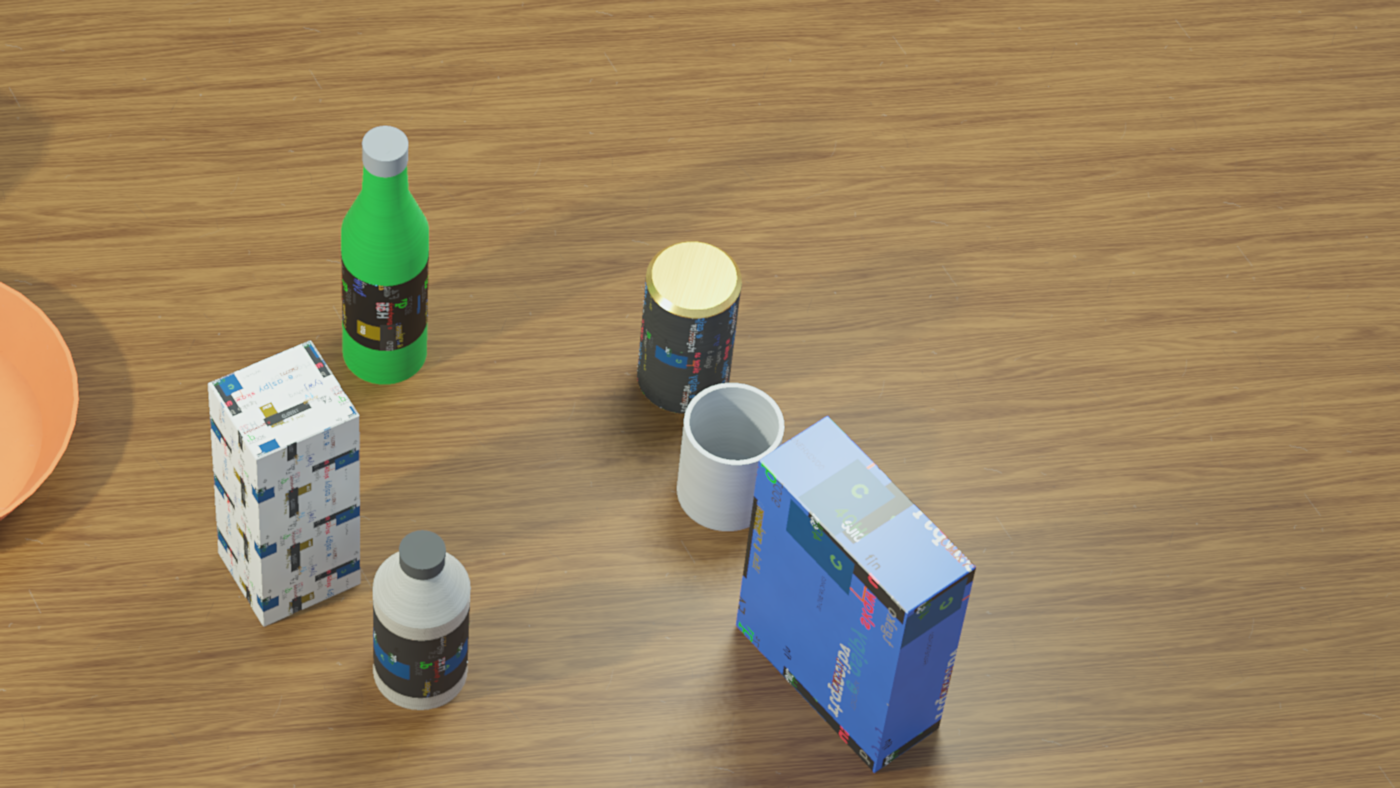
* **point <691, 311> camera range:** 2.61 metres
* **the can at <687, 323> camera distance:** 2.61 metres
* **the mug at <725, 453> depth value:** 2.68 metres
* **true distance the can at <687, 323> to the mug at <725, 453>:** 0.12 metres
* **Euclidean point <691, 311>–the bottle at <421, 624>:** 0.30 metres
